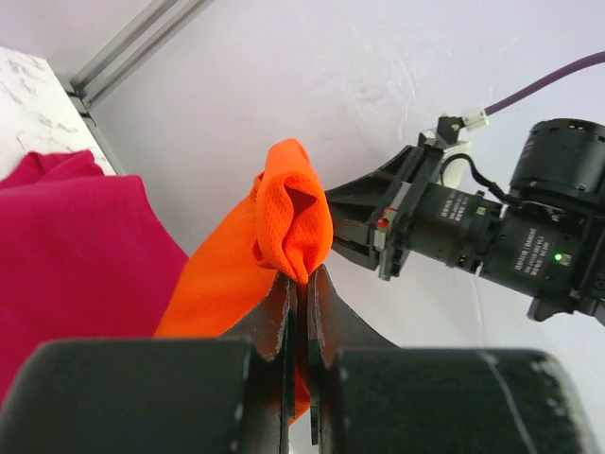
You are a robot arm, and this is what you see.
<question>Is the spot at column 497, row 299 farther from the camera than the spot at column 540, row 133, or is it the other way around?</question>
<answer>the spot at column 497, row 299</answer>
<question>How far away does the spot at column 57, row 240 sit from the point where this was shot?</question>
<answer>26.8 centimeters</answer>
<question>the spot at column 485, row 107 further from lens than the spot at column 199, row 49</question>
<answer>no</answer>
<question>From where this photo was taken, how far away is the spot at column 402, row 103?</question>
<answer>40.4 centimeters</answer>
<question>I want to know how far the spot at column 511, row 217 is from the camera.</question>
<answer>25.2 centimeters</answer>
